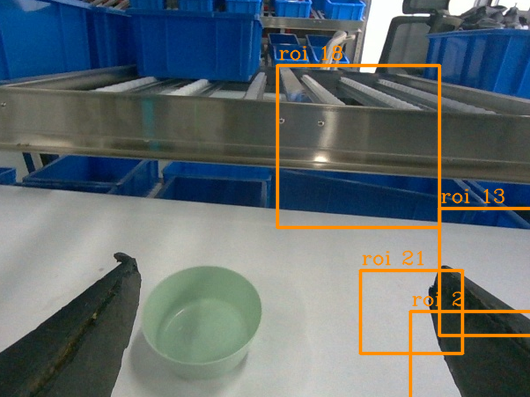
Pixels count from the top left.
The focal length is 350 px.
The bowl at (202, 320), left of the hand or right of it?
Left

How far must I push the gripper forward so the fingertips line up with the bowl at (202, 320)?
About 18.8 cm

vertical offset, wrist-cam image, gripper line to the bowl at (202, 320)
24.8 cm down

